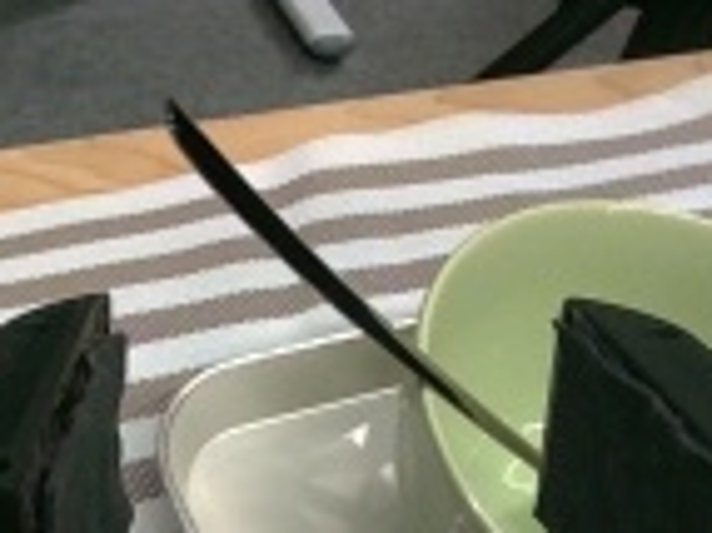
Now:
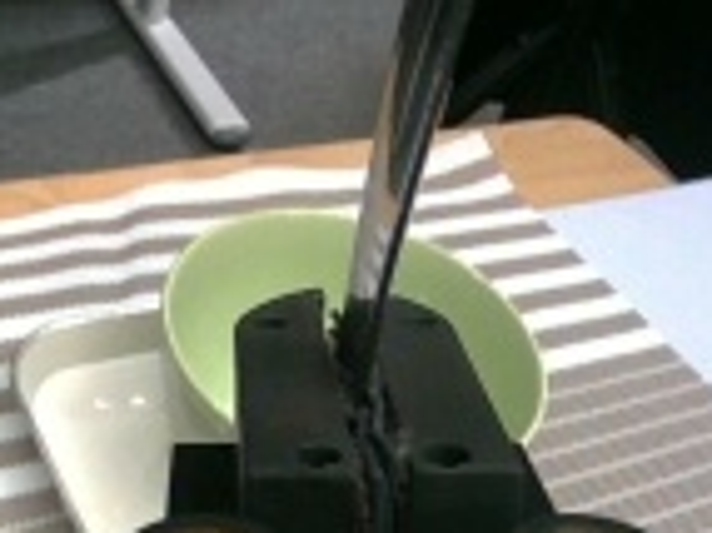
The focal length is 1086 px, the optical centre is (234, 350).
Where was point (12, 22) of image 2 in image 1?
out of view
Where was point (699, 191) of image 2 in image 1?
out of view
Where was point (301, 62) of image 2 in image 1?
out of view
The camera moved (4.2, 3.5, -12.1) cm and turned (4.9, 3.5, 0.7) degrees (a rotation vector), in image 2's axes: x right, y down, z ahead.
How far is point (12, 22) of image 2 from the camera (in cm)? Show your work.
Same point in image 1: out of view, so can't triangulate
Estimated depth ≈ 180.9 cm
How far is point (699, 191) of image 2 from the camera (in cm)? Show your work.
Same point in image 1: out of view, so can't triangulate
Estimated depth ≈ 58.4 cm
